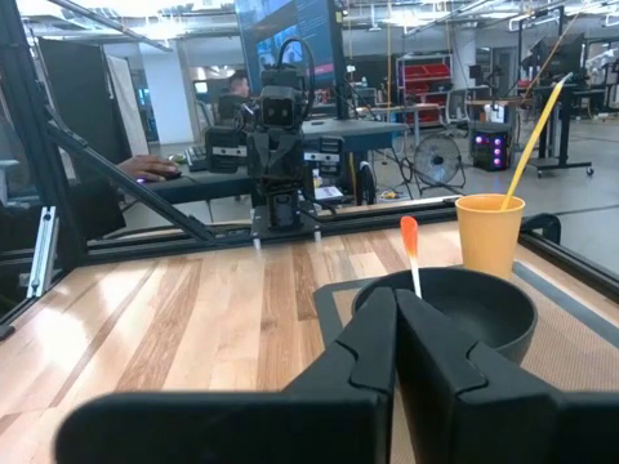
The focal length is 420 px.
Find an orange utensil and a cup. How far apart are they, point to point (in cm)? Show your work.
Orange utensil: pixel (409, 226), depth ≈ 44.3 cm
Cup: pixel (489, 226), depth ≈ 48.5 cm
Gap across the image ≈ 9.9 cm
Depth gap = 48.5 - 44.3 = 4.2 cm
Total distance = √(gap across the image² + depth gap²) = √(9.9² + 4.2²) = 10.8 cm
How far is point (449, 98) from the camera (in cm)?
492.9
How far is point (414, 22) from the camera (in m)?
4.694
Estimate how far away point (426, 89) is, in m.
4.936
